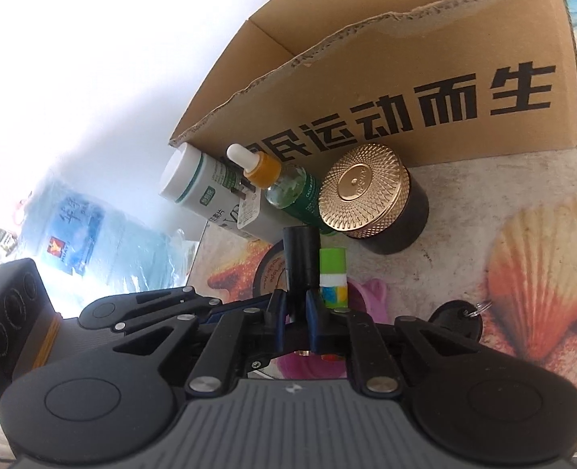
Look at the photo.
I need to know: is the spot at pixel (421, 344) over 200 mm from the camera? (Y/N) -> N
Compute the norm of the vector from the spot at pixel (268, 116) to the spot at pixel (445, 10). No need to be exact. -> 127 mm
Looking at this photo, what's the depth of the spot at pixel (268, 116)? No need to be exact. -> 181 mm
